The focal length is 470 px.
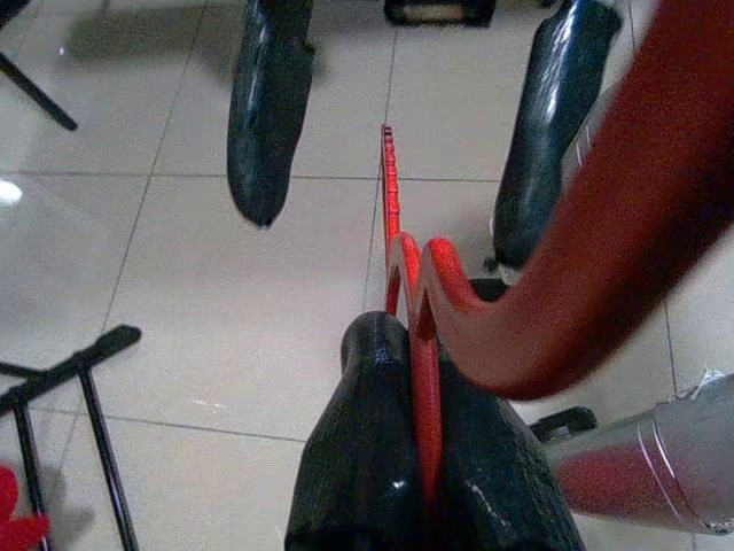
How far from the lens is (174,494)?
795 mm

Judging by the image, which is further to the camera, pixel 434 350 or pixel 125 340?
pixel 125 340

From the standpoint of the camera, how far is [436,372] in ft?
0.224

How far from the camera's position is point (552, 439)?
512 mm

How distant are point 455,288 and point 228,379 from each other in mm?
848

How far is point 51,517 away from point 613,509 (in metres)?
0.895

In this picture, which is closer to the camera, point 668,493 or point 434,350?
point 434,350

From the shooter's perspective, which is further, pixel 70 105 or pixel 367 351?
pixel 70 105

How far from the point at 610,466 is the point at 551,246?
0.386 meters

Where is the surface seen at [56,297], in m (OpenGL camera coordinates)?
(-0.639, -0.028, -0.937)

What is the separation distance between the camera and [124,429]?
33.11 inches

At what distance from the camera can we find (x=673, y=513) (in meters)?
0.327

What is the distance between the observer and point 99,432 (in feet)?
2.771

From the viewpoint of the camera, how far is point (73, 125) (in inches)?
41.73

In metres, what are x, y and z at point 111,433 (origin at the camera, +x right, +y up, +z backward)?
(-0.472, -0.273, -0.843)

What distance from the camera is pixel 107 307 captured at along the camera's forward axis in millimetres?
920

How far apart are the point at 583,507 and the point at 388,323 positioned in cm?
42.1

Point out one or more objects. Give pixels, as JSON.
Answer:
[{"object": "hanger", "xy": [415, 333]}]
